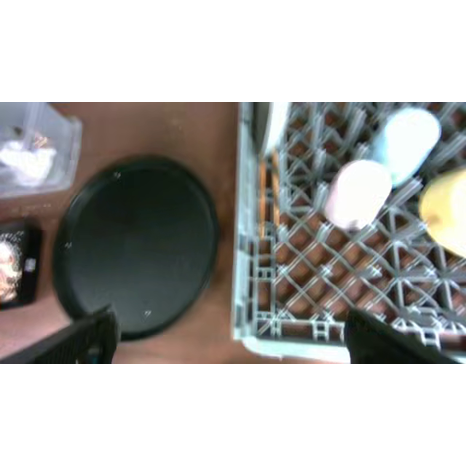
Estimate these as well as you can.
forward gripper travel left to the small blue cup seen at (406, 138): 22.8 centimeters
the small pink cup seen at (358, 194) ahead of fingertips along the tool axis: 20.0 centimeters
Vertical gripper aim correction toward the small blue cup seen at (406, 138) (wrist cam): up
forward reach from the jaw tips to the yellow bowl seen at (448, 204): 19.0 centimeters
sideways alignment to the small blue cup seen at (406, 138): right: 20.6 centimeters
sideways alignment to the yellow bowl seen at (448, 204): right: 25.0 centimeters
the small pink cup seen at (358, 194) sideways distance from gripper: right: 14.9 centimeters
